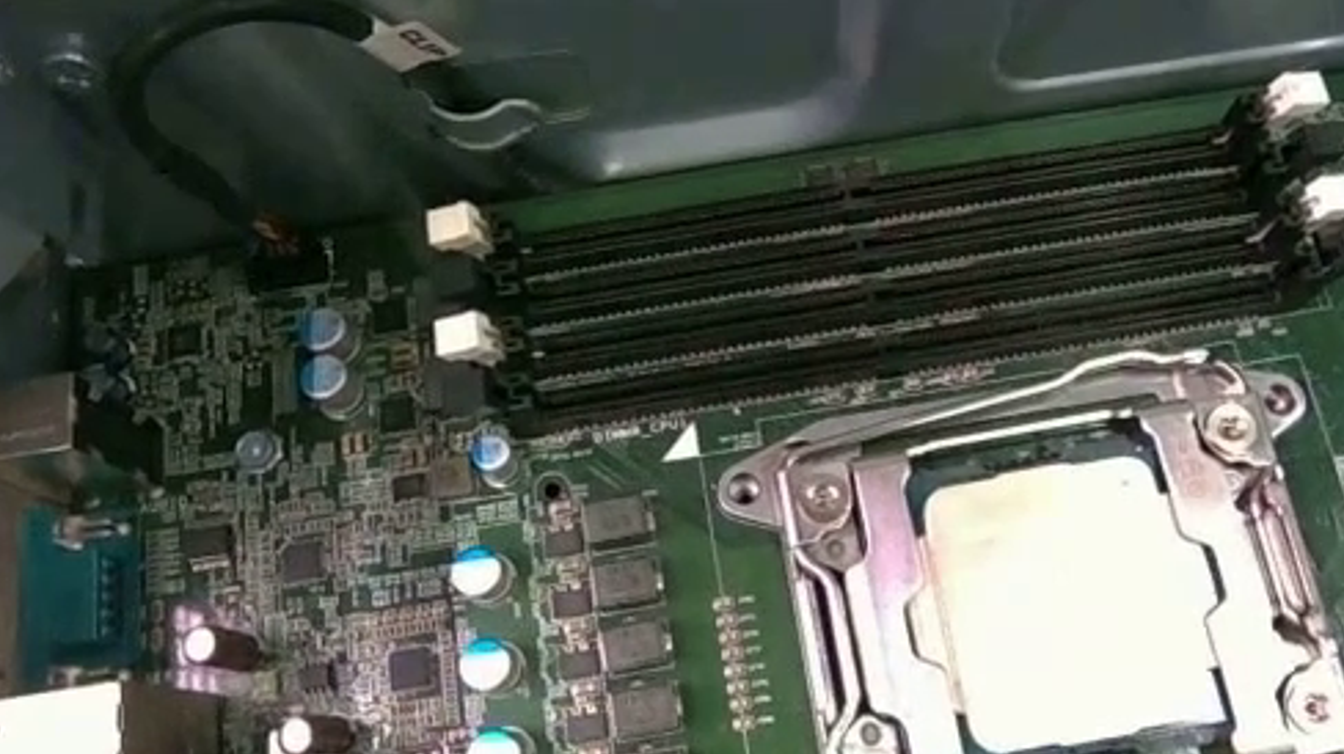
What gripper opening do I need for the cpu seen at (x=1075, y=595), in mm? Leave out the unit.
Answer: 45
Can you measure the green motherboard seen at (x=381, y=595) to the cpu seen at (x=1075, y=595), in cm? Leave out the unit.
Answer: 11
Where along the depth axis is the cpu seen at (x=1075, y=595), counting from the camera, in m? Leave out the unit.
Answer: 0.17
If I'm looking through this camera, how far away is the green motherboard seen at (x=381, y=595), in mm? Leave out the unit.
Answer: 181
